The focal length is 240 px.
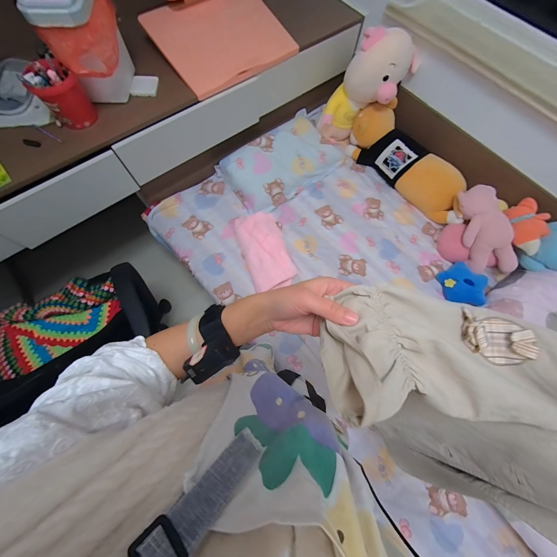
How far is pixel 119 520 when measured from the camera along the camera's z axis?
142 mm

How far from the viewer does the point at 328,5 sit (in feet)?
3.882

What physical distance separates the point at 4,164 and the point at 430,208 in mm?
1527

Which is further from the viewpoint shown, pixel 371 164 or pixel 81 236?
pixel 371 164

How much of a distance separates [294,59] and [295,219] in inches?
24.22

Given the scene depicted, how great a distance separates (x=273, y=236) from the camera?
99.2 centimetres

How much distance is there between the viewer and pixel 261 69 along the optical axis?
0.904 m

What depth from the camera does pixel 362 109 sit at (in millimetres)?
1094

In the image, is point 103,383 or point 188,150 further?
point 188,150

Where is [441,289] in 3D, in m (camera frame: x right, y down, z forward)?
(0.657, 0.044, 0.971)

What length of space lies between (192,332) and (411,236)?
3.437ft

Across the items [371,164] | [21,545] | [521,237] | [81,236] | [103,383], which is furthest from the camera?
[371,164]

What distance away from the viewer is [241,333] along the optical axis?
0.302 metres

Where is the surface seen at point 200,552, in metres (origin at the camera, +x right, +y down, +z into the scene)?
(-0.047, 0.165, 0.145)

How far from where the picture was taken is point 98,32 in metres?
0.651

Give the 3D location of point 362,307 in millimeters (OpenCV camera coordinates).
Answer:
(84, 29, 243)

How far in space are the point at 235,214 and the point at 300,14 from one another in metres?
1.060

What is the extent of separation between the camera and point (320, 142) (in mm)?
1130

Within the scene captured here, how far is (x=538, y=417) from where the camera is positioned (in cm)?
25.7

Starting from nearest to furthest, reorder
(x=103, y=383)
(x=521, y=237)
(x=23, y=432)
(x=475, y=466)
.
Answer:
(x=23, y=432) → (x=103, y=383) → (x=475, y=466) → (x=521, y=237)

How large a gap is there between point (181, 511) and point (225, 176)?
3.833 feet

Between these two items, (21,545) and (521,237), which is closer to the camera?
(21,545)

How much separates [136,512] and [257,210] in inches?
40.98
